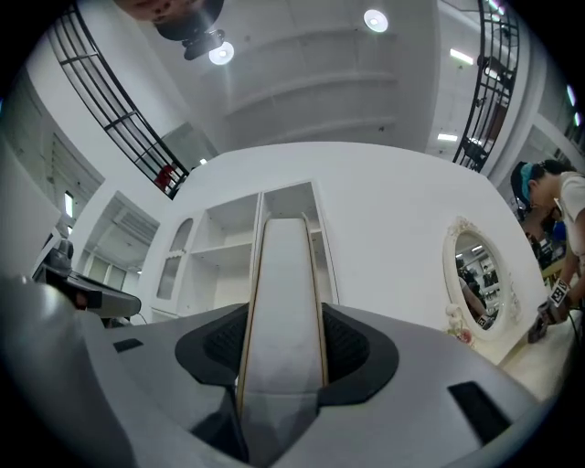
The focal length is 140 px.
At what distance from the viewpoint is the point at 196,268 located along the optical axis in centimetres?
65.9

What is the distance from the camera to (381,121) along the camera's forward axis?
328.1cm

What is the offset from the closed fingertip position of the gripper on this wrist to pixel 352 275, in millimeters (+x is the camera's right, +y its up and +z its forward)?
(301, -149, 512)

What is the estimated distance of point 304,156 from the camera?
4.359ft

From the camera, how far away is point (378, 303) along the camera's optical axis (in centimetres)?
51.7

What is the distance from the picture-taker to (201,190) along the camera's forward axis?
1553mm

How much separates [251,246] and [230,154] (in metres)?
2.207

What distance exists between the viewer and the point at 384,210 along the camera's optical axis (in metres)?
0.763

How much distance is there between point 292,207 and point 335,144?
1.098 metres

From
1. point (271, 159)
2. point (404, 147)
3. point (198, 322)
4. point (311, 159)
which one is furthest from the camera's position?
point (404, 147)

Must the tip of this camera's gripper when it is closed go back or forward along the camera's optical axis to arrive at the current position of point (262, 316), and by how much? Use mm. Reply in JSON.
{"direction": "back", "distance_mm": 23}

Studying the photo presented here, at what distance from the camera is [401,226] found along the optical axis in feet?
2.237

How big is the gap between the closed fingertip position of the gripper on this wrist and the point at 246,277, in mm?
721

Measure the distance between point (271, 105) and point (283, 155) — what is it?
9.925 ft

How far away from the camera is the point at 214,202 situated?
1.285 m

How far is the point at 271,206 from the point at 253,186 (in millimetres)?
581

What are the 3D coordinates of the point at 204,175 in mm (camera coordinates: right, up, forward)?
(-1360, 919, 1861)

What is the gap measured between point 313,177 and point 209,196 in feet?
3.761

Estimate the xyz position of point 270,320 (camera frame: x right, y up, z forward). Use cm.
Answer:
(-1.4, -5.8, 8.2)

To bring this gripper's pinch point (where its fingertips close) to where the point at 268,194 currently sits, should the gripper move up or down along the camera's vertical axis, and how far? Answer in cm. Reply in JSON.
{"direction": "up", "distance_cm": 26.9}

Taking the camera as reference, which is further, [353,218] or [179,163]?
[179,163]

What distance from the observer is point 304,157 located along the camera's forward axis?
1.317 metres

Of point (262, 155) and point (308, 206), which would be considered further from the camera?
point (262, 155)

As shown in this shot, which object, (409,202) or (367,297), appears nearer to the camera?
(367,297)

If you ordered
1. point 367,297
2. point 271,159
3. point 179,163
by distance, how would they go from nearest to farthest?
point 367,297 → point 271,159 → point 179,163

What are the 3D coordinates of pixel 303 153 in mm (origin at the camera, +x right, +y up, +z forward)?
(139, 880, 1379)

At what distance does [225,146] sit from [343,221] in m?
3.730
